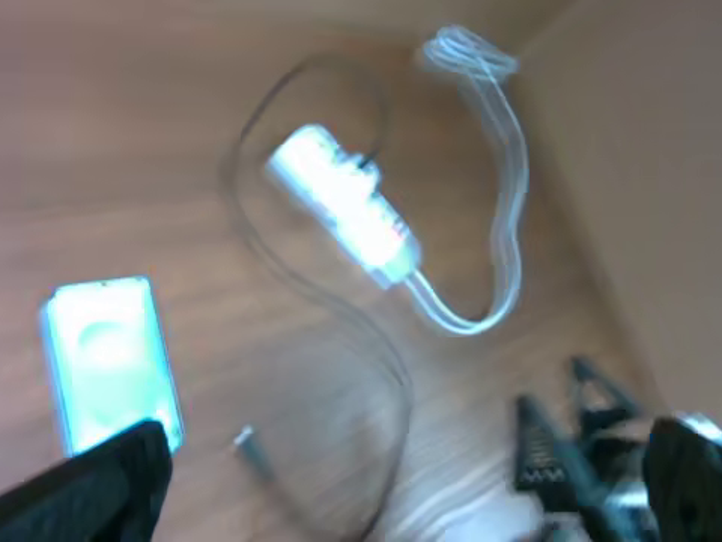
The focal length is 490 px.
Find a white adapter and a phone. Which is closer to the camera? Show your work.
White adapter: pixel (324, 175), depth ≈ 56.0 cm
Phone: pixel (106, 356), depth ≈ 38.3 cm
Comparison: 38.3 < 56.0
Closer: phone
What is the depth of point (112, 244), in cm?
42.1
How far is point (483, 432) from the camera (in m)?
0.62
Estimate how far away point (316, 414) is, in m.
0.48
